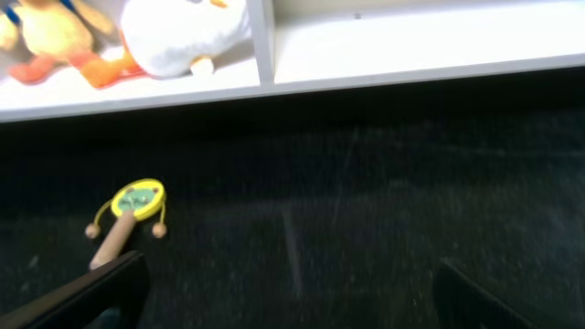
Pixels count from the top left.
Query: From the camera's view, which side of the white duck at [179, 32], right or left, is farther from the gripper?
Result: left
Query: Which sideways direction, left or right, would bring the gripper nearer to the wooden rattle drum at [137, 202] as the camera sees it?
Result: left
